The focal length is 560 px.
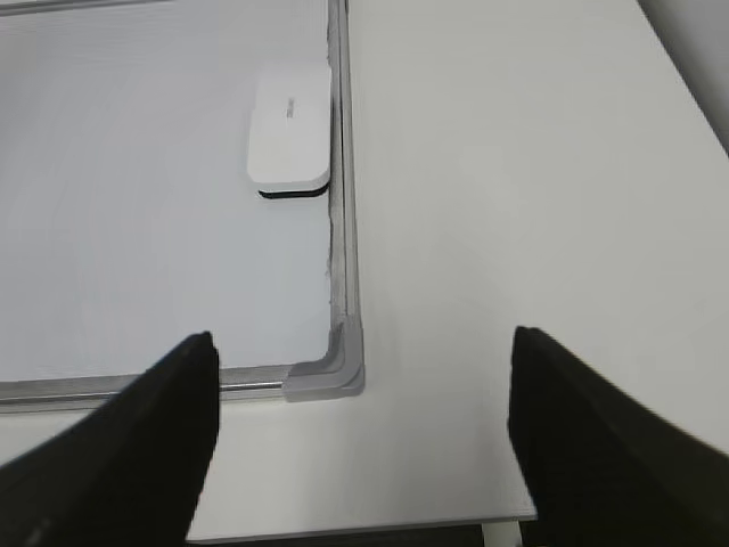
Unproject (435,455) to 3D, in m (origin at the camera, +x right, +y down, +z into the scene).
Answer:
(0.038, 0.112, 0.311)

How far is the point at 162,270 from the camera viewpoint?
1.275ft

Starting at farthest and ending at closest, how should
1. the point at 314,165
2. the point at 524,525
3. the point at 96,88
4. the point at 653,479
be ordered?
the point at 96,88
the point at 314,165
the point at 524,525
the point at 653,479

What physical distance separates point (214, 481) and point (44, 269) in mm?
200

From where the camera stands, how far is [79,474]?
70 mm

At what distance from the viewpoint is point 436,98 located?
48.2 cm

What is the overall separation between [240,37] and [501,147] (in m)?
0.277

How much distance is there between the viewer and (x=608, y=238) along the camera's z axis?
1.276ft

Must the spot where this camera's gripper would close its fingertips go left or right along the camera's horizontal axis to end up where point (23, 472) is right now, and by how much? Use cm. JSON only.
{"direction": "left", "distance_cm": 4.2}

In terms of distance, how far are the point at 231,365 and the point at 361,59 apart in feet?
1.024

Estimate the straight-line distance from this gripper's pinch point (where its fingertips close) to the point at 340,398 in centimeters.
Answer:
22.1

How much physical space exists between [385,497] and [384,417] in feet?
0.141

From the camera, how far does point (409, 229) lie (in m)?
0.403

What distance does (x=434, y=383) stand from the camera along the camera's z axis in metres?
0.335

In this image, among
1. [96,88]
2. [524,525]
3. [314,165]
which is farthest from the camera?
[96,88]

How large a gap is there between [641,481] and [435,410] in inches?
10.45

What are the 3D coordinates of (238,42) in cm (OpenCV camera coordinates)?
(-12.2, -20.0, 53.5)

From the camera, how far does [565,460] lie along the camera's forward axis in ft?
0.303

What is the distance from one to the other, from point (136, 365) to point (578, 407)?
1.043ft

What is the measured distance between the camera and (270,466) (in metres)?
0.313

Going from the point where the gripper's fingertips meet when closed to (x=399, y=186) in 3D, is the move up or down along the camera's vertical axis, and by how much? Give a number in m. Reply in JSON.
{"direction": "up", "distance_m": 0.076}

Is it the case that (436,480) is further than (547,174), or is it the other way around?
(547,174)

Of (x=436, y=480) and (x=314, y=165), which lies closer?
(x=436, y=480)

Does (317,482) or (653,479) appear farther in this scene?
(317,482)

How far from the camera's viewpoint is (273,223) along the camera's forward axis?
1.333 feet

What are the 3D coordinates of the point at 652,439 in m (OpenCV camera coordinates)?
(0.039, 0.026, 0.077)

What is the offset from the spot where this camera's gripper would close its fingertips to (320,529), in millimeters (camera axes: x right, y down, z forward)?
(-23, 118, 172)
